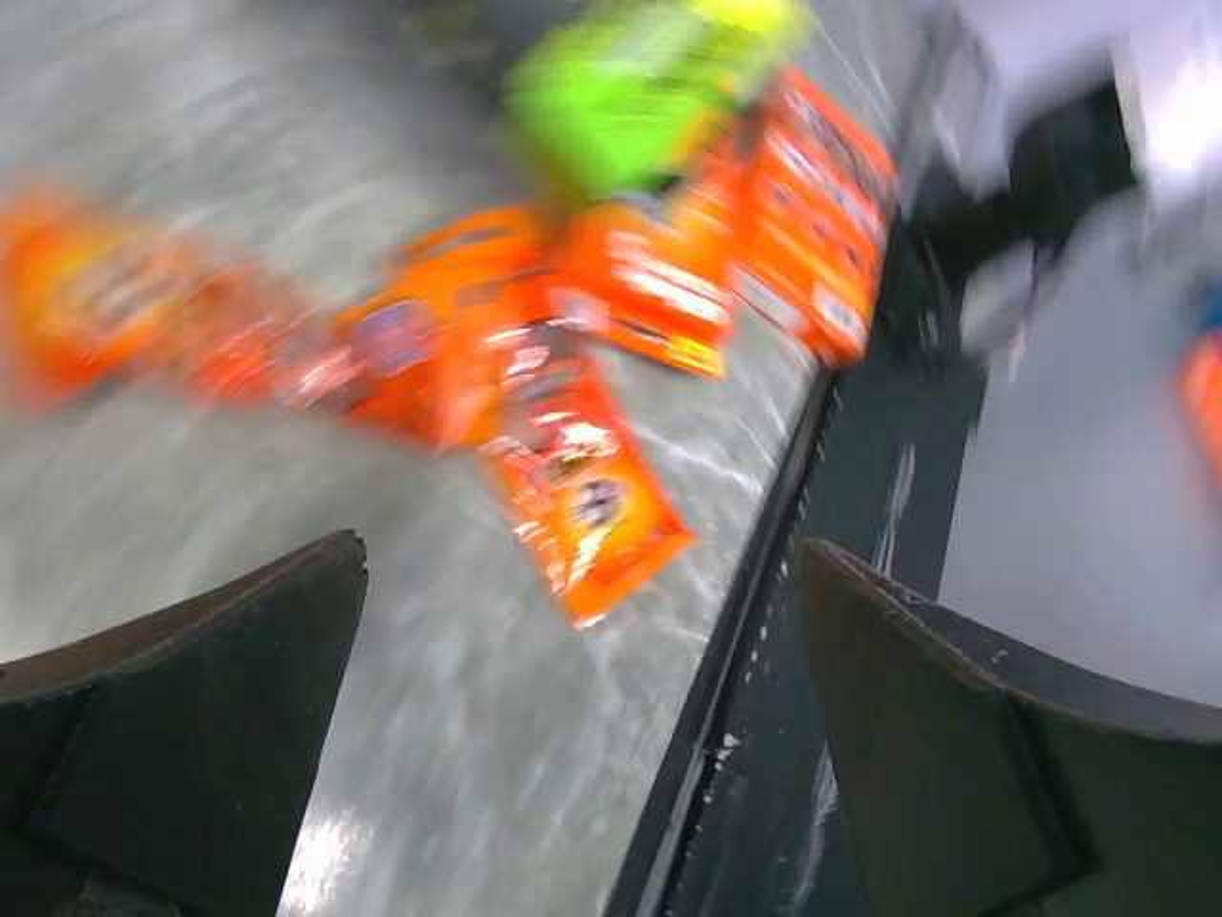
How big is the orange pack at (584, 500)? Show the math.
Physical size ≈ 12.1 cm
Endpoints: (498, 348), (634, 587)
Apparent size = √((634 − 498)² + (587 − 348)²) = 275 px
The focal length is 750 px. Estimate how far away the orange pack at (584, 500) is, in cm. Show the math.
Distance = focal length × physical size / apparent size = 750 × 12.1 / 275 = 33.0 cm
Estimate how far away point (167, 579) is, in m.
0.26
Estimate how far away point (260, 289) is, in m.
0.28
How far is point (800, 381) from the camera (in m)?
0.45
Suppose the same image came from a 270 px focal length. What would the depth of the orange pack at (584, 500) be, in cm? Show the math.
Distance = focal length × physical size / apparent size = 270 × 12.1 / 275 = 11.9 cm
